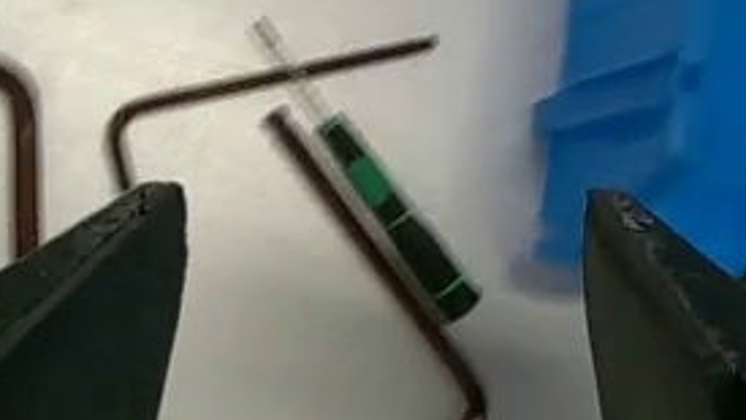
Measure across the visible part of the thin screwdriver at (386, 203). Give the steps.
Real size ~ 14.8 cm
Edges: (255, 25), (467, 313)
Size in pixels = sqrt((467 - 255)**2 + (313 - 25)**2) = 358 px
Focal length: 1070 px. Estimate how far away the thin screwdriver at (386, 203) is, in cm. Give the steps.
Depth = focal length * real size / size in pixels = 1070 * 14.8 / 358 = 44.2 cm
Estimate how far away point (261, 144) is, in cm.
43.1
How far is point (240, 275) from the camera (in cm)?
41.9
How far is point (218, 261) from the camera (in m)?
0.417
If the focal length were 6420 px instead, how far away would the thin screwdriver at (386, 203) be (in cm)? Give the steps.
Depth = focal length * real size / size in pixels = 6420 * 14.8 / 358 = 265.4 cm
